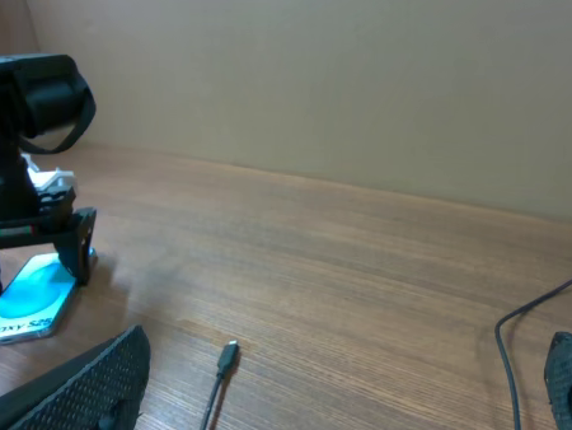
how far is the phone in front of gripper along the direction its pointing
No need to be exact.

About 219 millimeters

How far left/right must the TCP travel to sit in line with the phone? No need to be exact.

296 millimeters left

